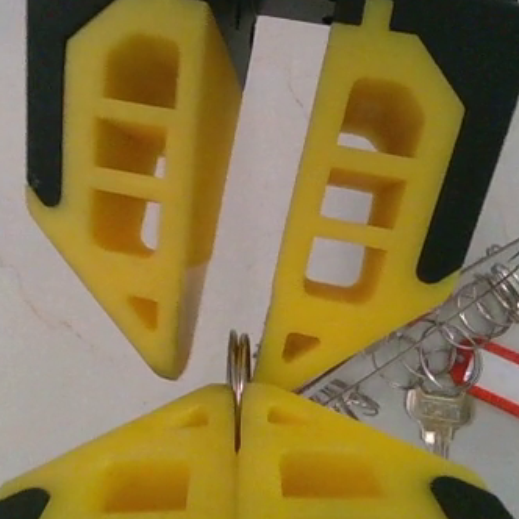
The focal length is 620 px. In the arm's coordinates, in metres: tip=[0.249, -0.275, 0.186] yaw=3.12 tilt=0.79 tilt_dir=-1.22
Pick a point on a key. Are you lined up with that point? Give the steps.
Key: pixel (435, 413)
Spot straight below the gripper: (383, 381)
Offset right in the image ≈ 0.018 m
Offset up in the image ≈ -0.012 m
Image right, in the arm's axes = (cos(yaw), sin(yaw)) = (cos(3.12), sin(3.12)) = (-1.000, 0.022)
Image up, in the arm's axes = (-sin(yaw), cos(yaw)) = (-0.022, -1.000)
Move = offset right × image right + offset up × image up = 0.018 × (-1.000, 0.022) + (-0.012) × (-0.022, -1.000) = (-0.018, 0.012) m
Goal = tip + move = (0.249, -0.275) + (-0.018, 0.012) = (0.231, -0.263) m
Length of the move = √((-0.018)² + 0.012²) = 0.022 m
Lined up (within 0.02 m)? 0.022 ≥ 0.02, so no
